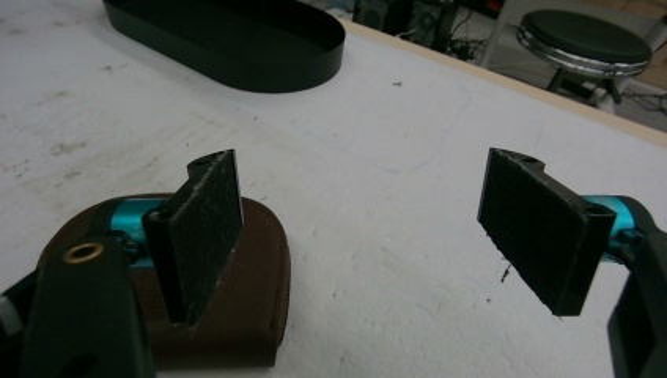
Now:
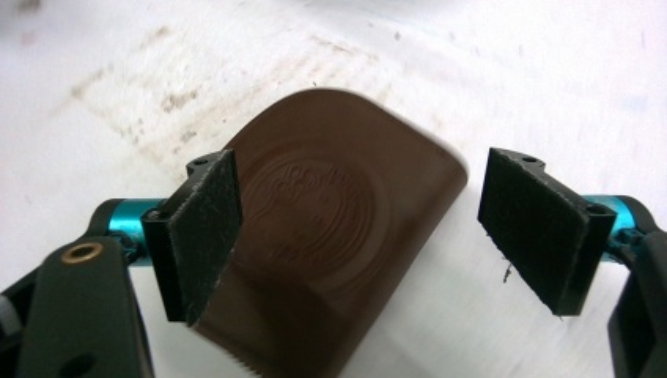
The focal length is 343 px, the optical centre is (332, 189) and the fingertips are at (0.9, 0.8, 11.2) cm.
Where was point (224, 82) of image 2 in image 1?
[112, 137]
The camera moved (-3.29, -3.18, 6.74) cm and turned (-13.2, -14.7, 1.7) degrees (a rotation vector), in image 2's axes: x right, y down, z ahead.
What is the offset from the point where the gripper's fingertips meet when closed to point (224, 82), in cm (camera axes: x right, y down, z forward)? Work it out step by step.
Same point in image 1: (112, 137)
Lens distortion: small, but the parallax is too slight for a reliable depth
Depth by eye ≈ 20.0 cm
Right of the camera = (x − centre x) × depth ÷ focal length = (224 − 332) × 20.0 ÷ 343 = -6.3 cm
Down from the camera = (y − centre y) × depth ÷ focal length = (82 − 189) × 20.0 ÷ 343 = -6.2 cm
From the fingertips = (right, down, depth) − fingertips = (-6.3, -6.2, 20.0) − (0.9, 0.8, 11.2) = (-7.2, -7.0, 8.8) cm
Between the fingers? no
